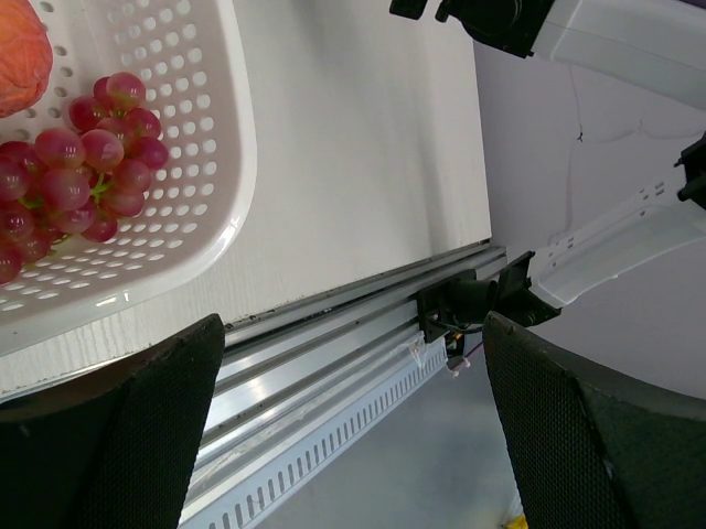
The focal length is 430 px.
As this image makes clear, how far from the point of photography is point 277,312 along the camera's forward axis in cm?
35.3

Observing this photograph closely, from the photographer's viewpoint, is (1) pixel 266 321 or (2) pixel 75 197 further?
(1) pixel 266 321

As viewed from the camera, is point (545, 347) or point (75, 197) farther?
point (75, 197)

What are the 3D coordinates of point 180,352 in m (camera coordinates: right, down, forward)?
(-0.046, 0.022, 0.111)

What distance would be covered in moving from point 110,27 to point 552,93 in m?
0.75

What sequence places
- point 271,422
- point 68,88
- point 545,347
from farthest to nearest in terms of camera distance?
point 271,422 > point 68,88 > point 545,347

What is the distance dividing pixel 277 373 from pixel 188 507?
0.362ft

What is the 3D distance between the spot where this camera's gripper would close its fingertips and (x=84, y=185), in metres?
0.13

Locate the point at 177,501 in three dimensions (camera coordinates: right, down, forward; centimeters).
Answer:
(-4.6, 5.9, 10.8)

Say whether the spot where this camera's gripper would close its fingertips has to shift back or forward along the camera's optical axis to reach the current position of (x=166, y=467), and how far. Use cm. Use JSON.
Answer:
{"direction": "back", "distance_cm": 4.7}

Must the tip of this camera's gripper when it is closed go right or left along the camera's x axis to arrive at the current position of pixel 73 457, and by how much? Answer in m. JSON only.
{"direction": "left", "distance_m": 0.044}

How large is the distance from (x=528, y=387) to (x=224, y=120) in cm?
18.8

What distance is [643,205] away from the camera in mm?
416

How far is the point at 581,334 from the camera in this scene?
82.1cm

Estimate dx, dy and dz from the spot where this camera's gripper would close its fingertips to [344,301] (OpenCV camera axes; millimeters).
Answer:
(-10, 16, 280)

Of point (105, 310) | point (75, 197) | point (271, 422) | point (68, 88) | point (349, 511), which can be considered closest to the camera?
point (105, 310)

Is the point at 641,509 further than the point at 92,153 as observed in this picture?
No

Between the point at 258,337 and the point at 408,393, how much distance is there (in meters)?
0.25

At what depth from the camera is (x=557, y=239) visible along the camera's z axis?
0.82 m

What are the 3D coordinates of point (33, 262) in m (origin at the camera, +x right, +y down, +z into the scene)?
(-0.148, -0.002, 0.196)

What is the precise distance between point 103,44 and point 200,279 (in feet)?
0.48

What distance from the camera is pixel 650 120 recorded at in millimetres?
701

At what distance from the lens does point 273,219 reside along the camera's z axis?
35.0cm

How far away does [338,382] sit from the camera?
1.352ft

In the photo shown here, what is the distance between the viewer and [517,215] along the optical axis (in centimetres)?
84.8

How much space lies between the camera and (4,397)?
7.96 inches

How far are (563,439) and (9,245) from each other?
210mm
